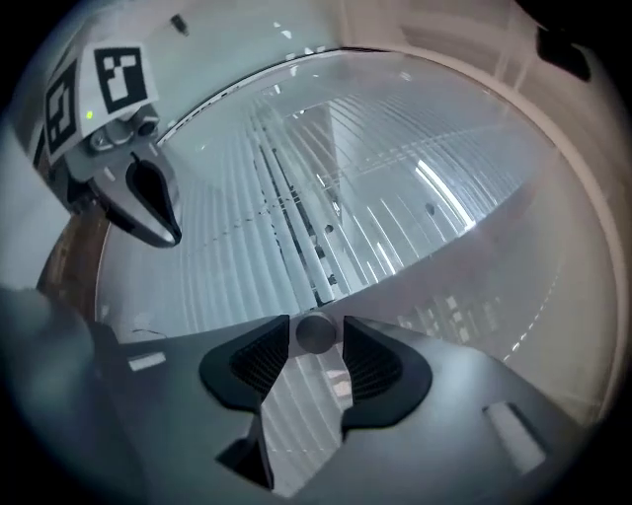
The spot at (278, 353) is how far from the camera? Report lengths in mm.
~85 mm.
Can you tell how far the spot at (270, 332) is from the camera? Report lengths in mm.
~75 mm.
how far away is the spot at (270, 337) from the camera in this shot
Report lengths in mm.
~74 mm.
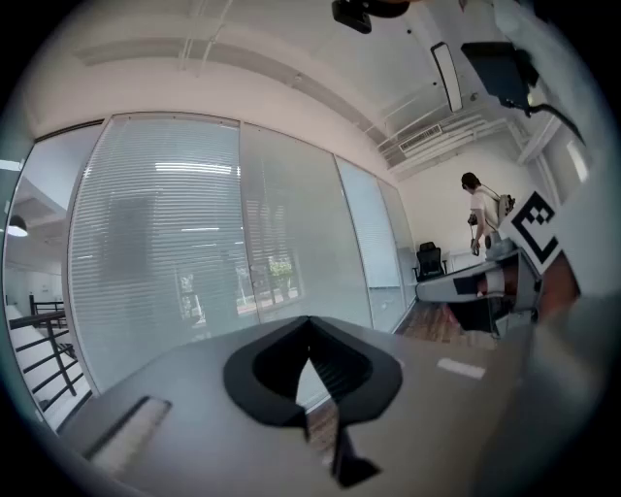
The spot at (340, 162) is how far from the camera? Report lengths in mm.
~1213 mm.
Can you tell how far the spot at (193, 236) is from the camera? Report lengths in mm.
~500 mm.
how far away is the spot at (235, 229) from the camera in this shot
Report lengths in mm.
~609 mm.
